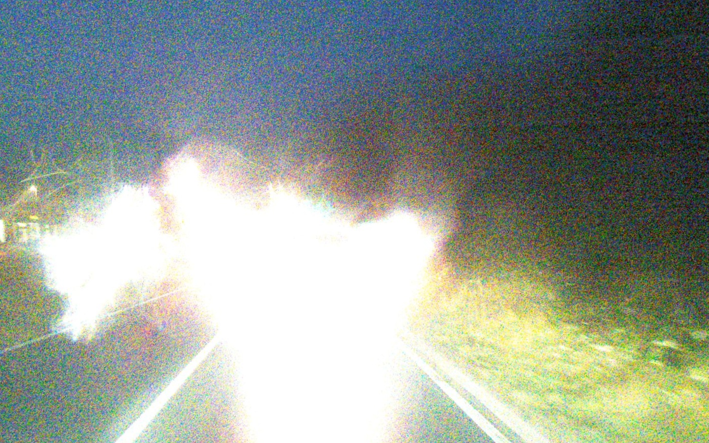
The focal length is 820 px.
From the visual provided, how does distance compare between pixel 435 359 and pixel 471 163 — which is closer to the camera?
pixel 435 359

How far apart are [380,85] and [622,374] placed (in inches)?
1318

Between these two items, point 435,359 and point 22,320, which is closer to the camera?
point 435,359

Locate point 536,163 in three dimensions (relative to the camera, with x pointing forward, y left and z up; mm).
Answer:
(22833, -4966, 1513)

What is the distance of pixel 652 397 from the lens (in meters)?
6.82

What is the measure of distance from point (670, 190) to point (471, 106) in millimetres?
24541

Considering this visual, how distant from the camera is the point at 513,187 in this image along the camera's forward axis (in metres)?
23.0

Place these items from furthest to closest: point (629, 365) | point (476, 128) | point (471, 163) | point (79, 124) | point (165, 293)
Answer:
point (476, 128) > point (471, 163) > point (79, 124) > point (165, 293) > point (629, 365)

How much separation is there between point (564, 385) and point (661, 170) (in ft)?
27.0

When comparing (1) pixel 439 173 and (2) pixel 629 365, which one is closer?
(2) pixel 629 365

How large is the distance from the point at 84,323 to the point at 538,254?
32.5 feet

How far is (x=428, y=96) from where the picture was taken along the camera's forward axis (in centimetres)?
4071

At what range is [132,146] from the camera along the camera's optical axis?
3007cm

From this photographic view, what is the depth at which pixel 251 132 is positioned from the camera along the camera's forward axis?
1111 centimetres

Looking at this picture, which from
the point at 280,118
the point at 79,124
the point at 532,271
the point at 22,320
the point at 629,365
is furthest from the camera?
the point at 79,124

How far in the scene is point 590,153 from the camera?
1905cm

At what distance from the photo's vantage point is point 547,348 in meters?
10.4

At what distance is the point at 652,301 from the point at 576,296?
8.30 ft

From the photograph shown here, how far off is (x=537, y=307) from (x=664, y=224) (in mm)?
2554

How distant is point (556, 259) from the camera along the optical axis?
1704 cm

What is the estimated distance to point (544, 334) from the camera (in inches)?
446

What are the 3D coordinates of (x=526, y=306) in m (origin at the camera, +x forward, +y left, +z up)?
(14.50, -2.99, -1.43)

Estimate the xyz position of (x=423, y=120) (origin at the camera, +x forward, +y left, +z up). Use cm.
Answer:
(4084, -337, 471)
